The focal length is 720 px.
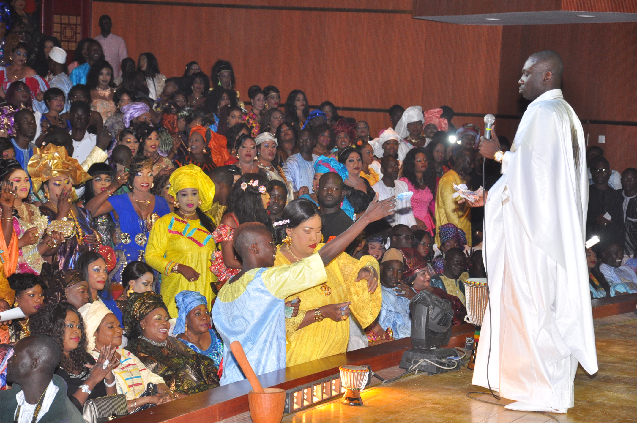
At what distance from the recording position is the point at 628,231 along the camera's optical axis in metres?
9.44

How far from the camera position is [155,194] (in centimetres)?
673

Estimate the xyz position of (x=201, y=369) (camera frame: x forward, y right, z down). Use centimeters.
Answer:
(486, -79, 107)

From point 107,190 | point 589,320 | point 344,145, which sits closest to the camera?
point 589,320

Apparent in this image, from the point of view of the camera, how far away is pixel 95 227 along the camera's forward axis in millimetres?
5906

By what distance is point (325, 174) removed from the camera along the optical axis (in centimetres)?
605

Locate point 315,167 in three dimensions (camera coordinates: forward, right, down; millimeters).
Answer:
(7105, -28, -437)

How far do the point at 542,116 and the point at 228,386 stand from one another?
7.04ft

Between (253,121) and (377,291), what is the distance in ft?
17.1

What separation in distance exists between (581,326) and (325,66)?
29.5ft

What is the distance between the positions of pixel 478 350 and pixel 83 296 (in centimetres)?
259

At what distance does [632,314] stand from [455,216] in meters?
2.48

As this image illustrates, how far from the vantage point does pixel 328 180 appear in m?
6.01

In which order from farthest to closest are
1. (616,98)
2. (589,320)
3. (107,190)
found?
(616,98), (107,190), (589,320)

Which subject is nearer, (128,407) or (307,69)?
(128,407)

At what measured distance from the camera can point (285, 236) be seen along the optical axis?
16.0ft

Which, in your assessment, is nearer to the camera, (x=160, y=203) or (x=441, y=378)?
(x=441, y=378)

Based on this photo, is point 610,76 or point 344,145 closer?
point 344,145

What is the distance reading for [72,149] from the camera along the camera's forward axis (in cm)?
668

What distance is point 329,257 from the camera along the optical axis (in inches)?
147

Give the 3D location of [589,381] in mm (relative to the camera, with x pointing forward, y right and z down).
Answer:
(4273, 1617, 1015)

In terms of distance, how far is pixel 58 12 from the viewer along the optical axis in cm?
1175

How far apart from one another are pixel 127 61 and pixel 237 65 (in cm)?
248
